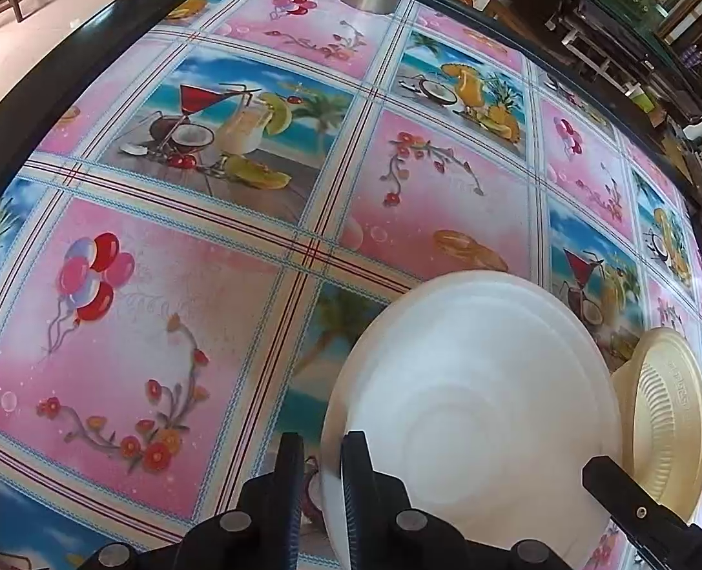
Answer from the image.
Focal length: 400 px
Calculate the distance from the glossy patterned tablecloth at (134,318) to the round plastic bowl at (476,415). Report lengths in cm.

Estimated: 16.4 cm.

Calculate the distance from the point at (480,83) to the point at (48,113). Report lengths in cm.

Estimated: 34.6 cm.

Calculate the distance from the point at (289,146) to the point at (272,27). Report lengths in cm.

Estimated: 14.1 cm.

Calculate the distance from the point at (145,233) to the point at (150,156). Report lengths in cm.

Estimated: 5.1 cm.

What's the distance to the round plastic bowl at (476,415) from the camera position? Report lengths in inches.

About 6.8 in.

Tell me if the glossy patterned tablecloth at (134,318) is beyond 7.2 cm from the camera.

yes

